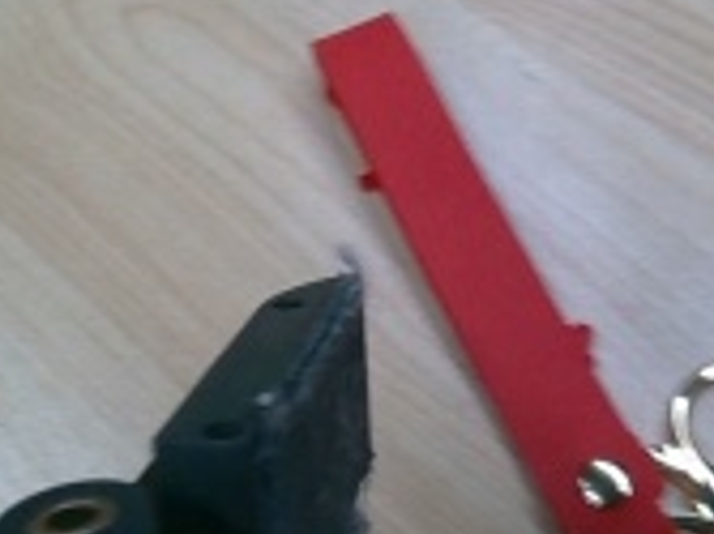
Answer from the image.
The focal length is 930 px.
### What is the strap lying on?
A light wood-grain surface.

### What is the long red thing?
It looks like a red strap with metal hardware at one end, like a keychain.

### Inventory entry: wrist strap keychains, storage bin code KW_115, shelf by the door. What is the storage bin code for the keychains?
The storage bin code is KW_115.

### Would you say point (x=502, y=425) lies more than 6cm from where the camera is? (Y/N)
Y

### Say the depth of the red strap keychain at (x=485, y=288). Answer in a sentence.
Measured from the camera, the red strap keychain at (x=485, y=288) is 15.1cm away.

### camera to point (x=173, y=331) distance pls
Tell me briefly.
The distance between the lens and point (x=173, y=331) is 16.3cm.

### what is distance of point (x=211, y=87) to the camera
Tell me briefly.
The depth at point (x=211, y=87) is 18.6cm.

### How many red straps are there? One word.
One

